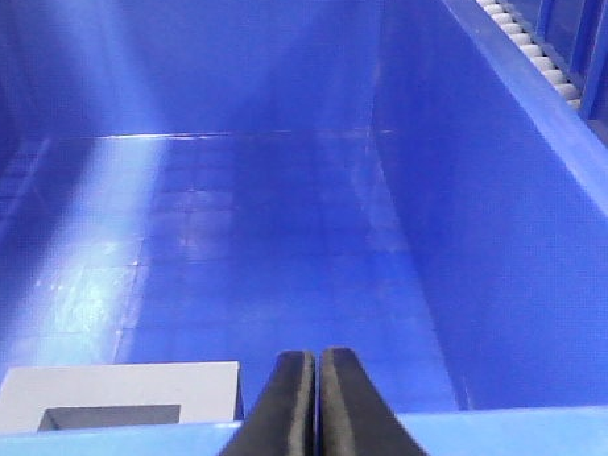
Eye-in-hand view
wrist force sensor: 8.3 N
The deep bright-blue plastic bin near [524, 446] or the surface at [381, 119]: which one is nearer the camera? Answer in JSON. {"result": "deep bright-blue plastic bin near [524, 446]"}
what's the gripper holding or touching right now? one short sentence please it doesn't seem to be holding anything.
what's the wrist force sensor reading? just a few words 8.3 newtons
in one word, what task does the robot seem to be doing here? picking
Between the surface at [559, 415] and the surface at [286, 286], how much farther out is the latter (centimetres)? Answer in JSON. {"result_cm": 27.9}
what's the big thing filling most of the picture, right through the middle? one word bin
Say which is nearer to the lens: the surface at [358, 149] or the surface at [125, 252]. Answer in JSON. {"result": "surface at [125, 252]"}
